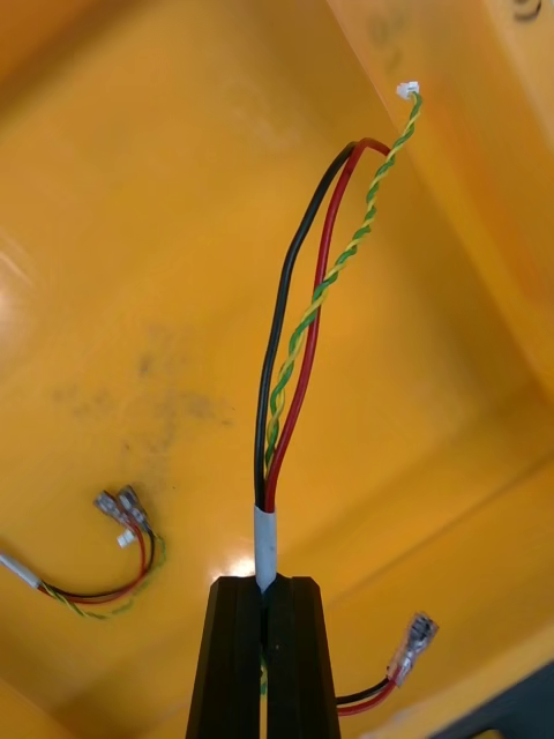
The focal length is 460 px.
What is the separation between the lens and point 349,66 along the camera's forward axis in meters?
0.169

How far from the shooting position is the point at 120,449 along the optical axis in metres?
0.198

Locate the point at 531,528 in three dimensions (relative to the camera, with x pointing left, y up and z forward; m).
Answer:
(-0.120, -0.073, 0.206)

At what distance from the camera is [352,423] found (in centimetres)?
20.8

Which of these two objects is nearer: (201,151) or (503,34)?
(503,34)

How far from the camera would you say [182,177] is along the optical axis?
0.565 ft

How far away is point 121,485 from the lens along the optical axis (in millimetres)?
203

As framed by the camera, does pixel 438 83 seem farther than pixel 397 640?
No

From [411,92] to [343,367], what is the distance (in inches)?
4.21

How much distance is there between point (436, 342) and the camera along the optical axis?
0.665ft

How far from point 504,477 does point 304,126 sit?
18.7cm

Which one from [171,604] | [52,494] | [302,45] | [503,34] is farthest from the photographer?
[171,604]

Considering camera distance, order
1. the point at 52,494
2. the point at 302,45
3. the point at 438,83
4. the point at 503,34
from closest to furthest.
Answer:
1. the point at 503,34
2. the point at 438,83
3. the point at 302,45
4. the point at 52,494

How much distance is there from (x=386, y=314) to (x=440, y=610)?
5.33 inches

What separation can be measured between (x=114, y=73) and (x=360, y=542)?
22.6cm

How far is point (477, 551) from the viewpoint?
21.3 centimetres

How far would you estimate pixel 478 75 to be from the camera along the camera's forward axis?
0.420 feet

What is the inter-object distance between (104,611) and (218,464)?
3.76 inches

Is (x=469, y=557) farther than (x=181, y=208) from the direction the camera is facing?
Yes

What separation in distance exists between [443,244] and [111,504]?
7.19 inches

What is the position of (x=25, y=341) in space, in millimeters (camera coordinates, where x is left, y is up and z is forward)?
(97, 11, 181)

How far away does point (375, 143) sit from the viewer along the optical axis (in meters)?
0.174

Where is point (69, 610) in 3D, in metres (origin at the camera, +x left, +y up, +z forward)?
(0.095, -0.116, 0.217)
